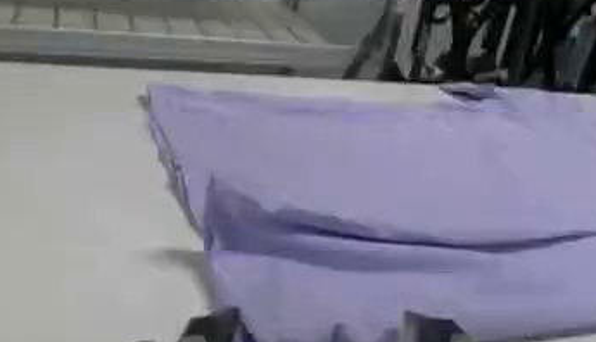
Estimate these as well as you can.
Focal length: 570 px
The distance between the lens and the surface at [11, 278] is 248 millimetres.
The nearer to the camera, of the surface at [92, 208] and the surface at [97, 109], is the surface at [92, 208].
The direct distance between the surface at [0, 69] and the surface at [315, 334] works out to 388 millimetres.
